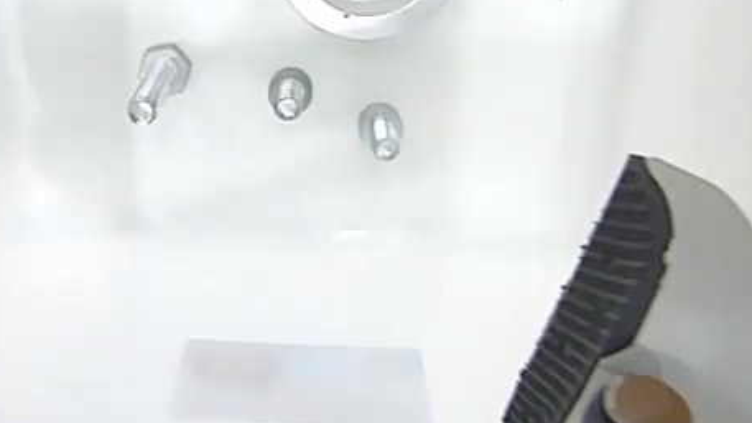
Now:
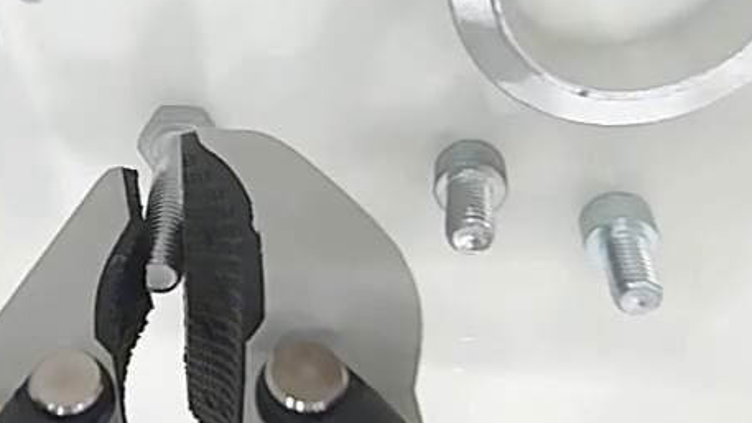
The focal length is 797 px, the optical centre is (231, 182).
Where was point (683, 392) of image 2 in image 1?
[436, 255]
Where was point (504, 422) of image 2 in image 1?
[322, 291]
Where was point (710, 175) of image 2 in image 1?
[429, 85]
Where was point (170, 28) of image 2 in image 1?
out of view
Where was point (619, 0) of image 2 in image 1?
out of view
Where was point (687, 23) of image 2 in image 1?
out of view
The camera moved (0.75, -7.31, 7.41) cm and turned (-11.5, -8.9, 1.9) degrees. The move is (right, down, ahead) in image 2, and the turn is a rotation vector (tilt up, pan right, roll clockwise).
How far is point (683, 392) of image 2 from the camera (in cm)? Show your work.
Match in image 1: (436, 255)
Lens distortion: too large to triangulate
Depth ≈ 16.2 cm
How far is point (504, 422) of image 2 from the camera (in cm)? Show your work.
Match in image 1: (322, 291)
Lens distortion: small
Corrected for the turn = (322, 291) rotated by (11.5, 8.9, -1.9) degrees = (451, 126)
Disparity in y = 126 - 422 = -296 px
Pixels from centre = 126 - 182 = -56 px
Depth = (focal length × move down - pixels from centre × move ahead) / disparity = (797 × (-7.31) - (-56) × 7.41) / (-296) = (-5826.07 - (-414.96)) / (-296) = -5411.11 / (-296) = 18.3 cm
